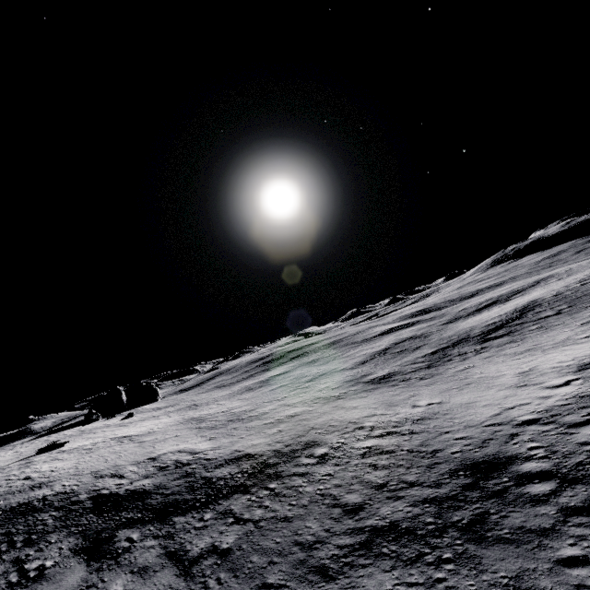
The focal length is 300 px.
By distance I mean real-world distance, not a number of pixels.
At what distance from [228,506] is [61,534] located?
37.7 feet

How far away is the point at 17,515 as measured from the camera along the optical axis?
2200cm

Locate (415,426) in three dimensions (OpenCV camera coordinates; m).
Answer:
(8.21, 8.96, 20.12)

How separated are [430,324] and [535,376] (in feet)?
136

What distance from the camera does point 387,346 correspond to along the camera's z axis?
2092 inches

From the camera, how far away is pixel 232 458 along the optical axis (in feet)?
81.7

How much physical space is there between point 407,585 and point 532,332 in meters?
30.2

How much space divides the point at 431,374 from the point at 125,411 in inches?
3065

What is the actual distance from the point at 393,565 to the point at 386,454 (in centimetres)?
740

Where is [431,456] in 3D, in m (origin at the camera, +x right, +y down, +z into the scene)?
(7.46, 8.82, 16.08)

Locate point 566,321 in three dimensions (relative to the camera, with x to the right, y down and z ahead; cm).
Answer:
(2719, 263, 2955)

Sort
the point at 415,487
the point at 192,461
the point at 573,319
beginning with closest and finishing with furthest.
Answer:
the point at 415,487
the point at 192,461
the point at 573,319

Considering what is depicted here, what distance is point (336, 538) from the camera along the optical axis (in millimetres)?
12945

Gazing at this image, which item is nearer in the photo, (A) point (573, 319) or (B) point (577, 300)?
(A) point (573, 319)

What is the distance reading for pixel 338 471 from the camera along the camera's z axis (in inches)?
707

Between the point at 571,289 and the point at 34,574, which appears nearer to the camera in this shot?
the point at 34,574

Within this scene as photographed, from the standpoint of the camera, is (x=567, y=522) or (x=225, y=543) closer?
(x=567, y=522)

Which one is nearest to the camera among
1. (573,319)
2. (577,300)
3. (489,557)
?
(489,557)

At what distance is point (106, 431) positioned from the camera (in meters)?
49.8

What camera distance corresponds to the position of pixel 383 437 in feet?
66.2

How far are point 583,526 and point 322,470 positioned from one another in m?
12.5

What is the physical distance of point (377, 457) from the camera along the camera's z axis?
17953mm

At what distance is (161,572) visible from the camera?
14328 mm
